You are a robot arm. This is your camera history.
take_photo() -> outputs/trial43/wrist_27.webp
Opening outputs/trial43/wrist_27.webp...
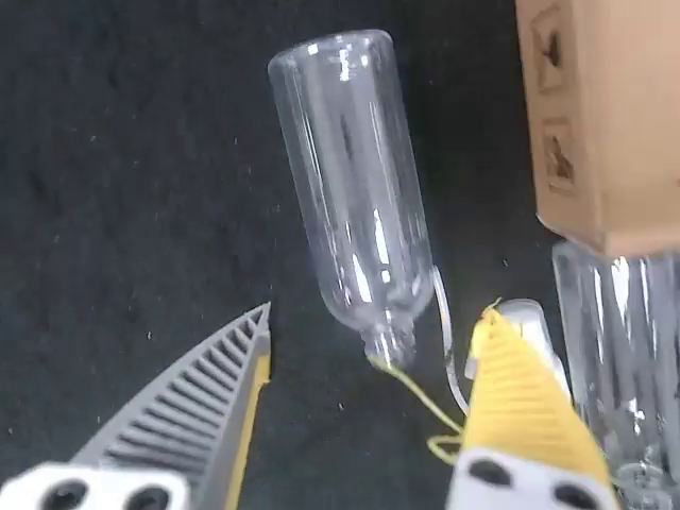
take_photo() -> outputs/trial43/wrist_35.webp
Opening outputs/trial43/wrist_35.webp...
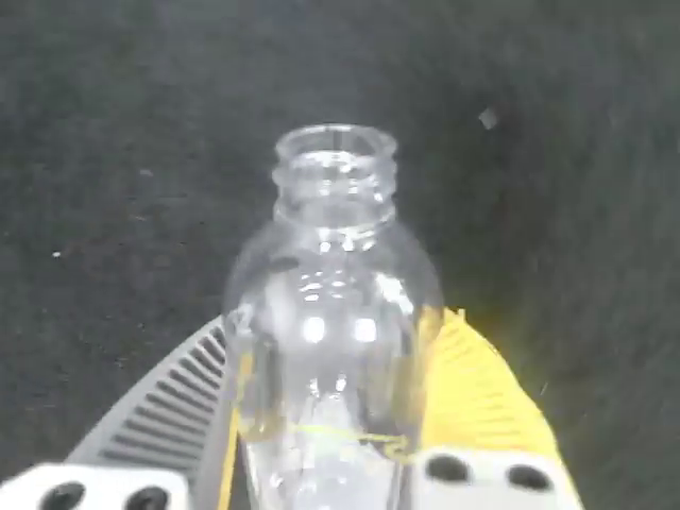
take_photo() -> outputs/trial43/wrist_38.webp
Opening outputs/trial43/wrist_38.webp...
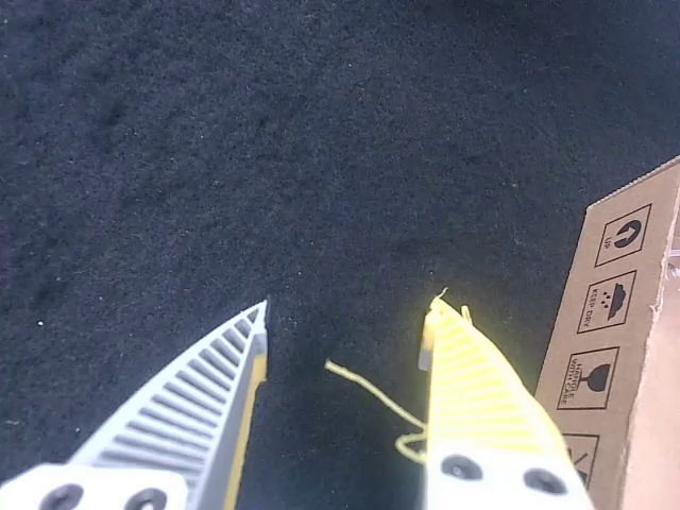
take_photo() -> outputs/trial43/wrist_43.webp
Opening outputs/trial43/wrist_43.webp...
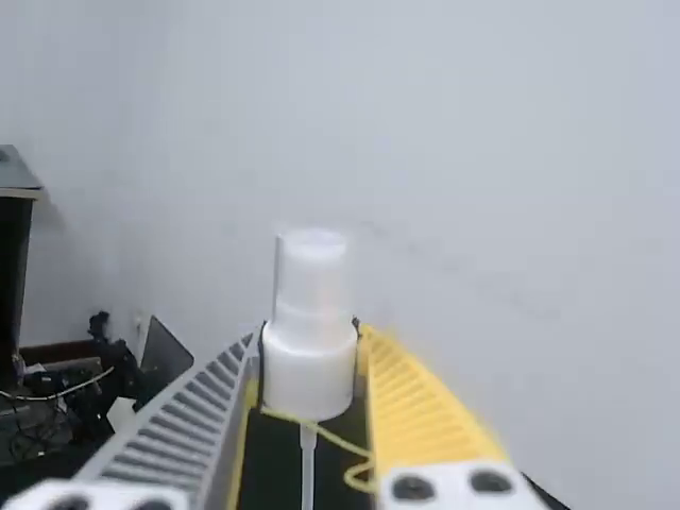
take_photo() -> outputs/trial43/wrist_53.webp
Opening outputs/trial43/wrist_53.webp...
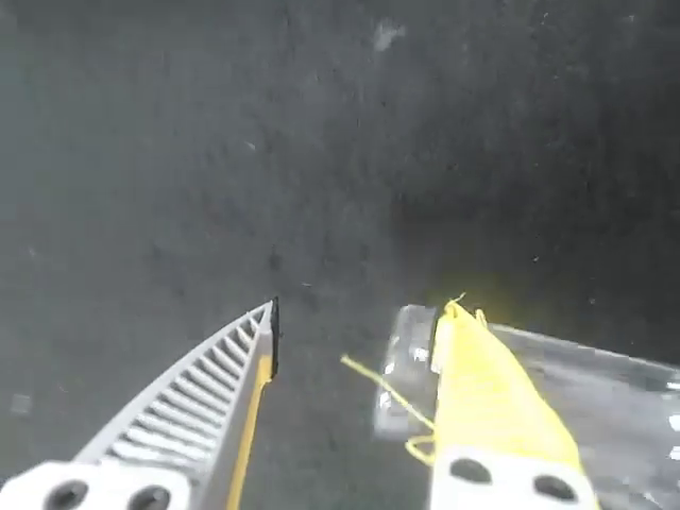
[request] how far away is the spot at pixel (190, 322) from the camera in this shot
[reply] 0.183 m
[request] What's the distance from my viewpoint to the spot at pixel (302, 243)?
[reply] 0.166 m
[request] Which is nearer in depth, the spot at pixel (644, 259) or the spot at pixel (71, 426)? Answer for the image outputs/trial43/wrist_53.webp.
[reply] the spot at pixel (644, 259)
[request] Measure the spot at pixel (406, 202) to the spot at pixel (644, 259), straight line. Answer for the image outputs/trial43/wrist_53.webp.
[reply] 0.068 m
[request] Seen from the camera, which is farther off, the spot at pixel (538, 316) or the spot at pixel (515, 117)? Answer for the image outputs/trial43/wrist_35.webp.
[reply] the spot at pixel (538, 316)
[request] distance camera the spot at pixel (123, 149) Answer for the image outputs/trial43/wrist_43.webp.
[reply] 0.800 m
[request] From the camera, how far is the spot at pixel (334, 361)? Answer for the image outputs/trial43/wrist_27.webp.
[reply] 0.206 m
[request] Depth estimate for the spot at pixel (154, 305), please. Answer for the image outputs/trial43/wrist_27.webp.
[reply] 0.207 m
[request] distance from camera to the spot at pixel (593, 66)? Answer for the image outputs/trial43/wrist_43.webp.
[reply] 0.354 m
